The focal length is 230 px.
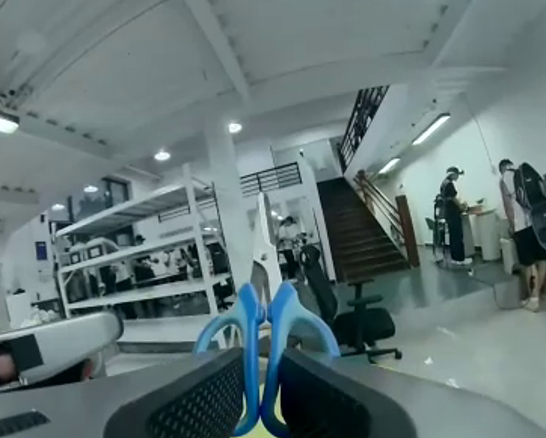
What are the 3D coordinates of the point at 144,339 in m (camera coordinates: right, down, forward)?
(-1.106, 1.012, 1.635)

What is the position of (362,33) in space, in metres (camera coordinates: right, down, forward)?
(0.774, -1.615, 1.624)

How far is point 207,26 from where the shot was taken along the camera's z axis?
121.3 centimetres

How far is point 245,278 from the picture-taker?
199.8 centimetres

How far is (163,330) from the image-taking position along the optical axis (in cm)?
177.0

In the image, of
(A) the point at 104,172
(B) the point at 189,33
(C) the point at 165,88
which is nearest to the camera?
(B) the point at 189,33

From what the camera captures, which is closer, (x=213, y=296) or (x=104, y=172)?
(x=213, y=296)

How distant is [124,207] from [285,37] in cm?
193.1

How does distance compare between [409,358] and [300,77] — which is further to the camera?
[300,77]

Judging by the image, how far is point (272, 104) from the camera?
216.5 cm

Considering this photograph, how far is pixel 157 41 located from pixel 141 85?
0.498 m

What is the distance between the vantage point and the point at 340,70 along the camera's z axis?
200.4 cm

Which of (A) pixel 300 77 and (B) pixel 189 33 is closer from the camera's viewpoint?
(B) pixel 189 33

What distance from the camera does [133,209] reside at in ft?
5.990

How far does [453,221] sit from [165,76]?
13.339 ft

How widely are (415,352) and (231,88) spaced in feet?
9.613

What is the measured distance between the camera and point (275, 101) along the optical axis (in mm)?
2127

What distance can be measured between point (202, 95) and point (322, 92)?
1.174 m

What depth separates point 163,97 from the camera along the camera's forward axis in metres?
1.946

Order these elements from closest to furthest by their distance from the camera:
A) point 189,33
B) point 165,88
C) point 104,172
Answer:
point 189,33 → point 165,88 → point 104,172

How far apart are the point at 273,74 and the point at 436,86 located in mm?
2227

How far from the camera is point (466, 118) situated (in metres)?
2.676

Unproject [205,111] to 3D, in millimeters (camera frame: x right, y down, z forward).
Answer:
(-683, -1114, 2185)
